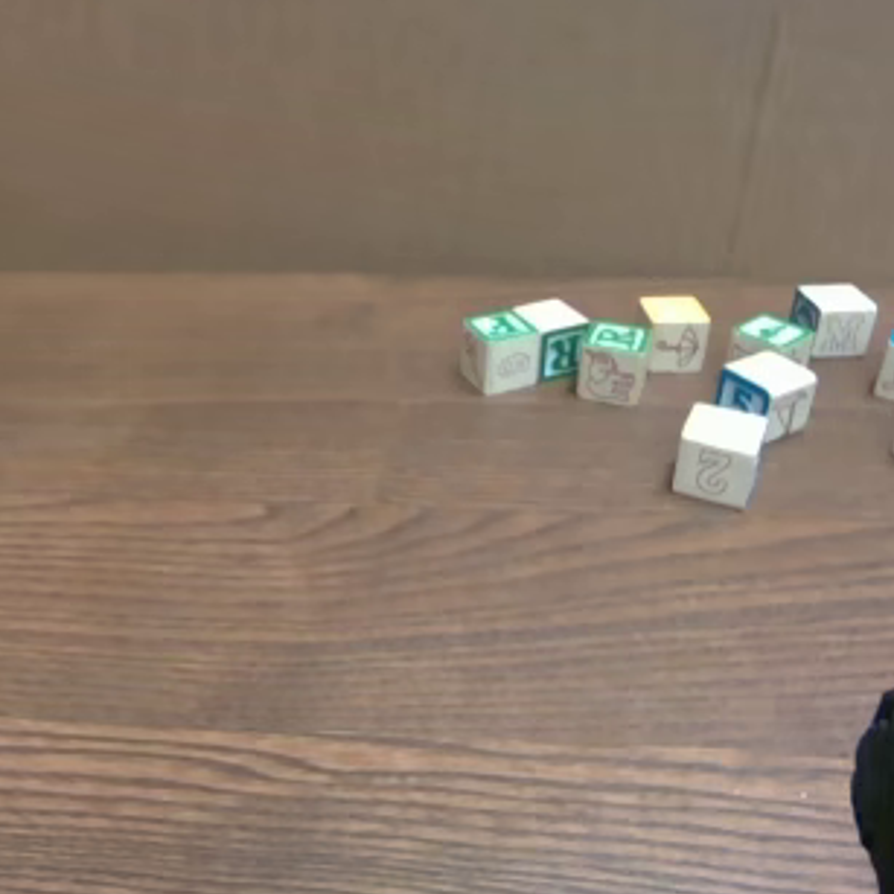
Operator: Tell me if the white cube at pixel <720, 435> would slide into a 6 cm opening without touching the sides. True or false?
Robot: true
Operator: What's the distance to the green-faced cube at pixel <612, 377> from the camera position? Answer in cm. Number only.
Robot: 46.2
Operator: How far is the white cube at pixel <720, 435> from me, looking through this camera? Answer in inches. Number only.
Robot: 15.2
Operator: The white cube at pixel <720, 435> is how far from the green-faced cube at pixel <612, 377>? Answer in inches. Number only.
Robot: 3.3
